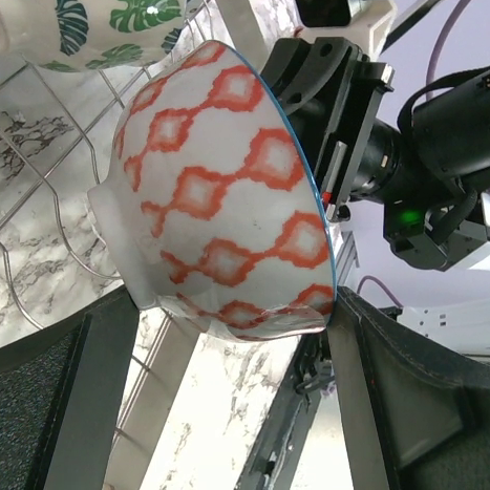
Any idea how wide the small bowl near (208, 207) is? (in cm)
6.6

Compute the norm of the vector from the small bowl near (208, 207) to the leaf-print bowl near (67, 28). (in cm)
8.5

